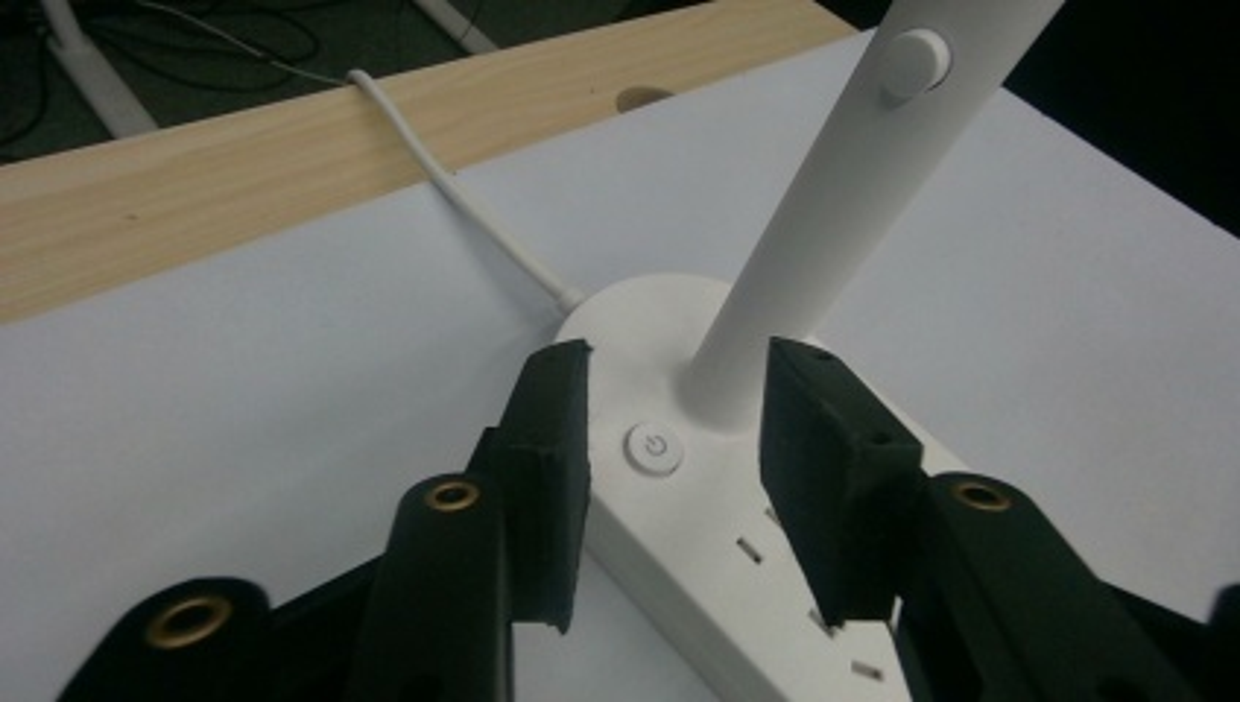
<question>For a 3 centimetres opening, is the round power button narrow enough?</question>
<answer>Yes</answer>
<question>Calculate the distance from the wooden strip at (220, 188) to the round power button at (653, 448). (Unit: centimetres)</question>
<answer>Approx. 21.7 centimetres</answer>
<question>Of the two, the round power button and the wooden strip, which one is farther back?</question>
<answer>The wooden strip</answer>
